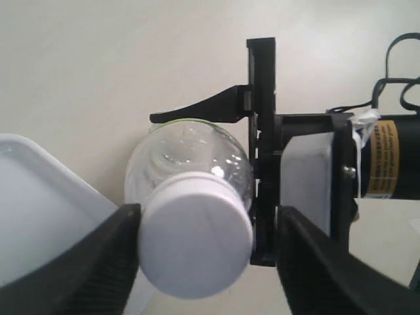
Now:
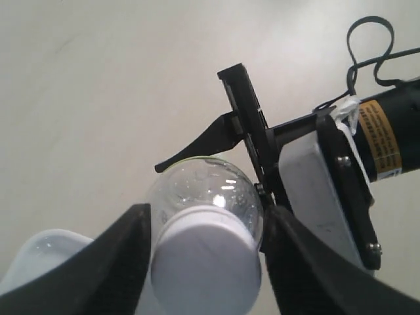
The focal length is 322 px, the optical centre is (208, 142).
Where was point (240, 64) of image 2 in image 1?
[273, 38]
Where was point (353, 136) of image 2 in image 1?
[361, 149]
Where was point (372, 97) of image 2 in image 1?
[391, 116]
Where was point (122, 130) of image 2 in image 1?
[125, 67]
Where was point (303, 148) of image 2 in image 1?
[314, 146]
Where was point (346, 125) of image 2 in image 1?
[359, 137]
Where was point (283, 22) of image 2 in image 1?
[319, 12]
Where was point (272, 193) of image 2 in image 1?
[257, 179]
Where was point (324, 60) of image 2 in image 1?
[345, 65]
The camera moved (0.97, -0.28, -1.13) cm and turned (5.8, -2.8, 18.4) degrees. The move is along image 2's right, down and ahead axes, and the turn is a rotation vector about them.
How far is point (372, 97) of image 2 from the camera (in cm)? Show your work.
In image 1: (391, 116)
Lens distortion: small
Without the rotation = (391, 116) rotated by (-5.8, 2.8, -18.4) degrees = (397, 88)
Parallax in x = 397 - 372 = 25 px
Pixels from centre = 397 - 208 = 189 px
Depth = (focal length * move right - pixels from centre * move ahead) / parallax = (322 * 0.97 - 189 * (-1.13)) / 25 = (312.34 - (-213.57)) / 25 = 525.91 / 25 = 21.0 cm
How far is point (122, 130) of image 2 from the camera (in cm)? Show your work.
In image 1: (125, 67)
Lens distortion: small
Without the rotation = (125, 67) rotated by (-5.8, 2.8, -18.4) degrees = (129, 127)
Parallax in x = 129 - 122 = 7 px, too small to triangulate
Depth by eye ≈ 35.3 cm
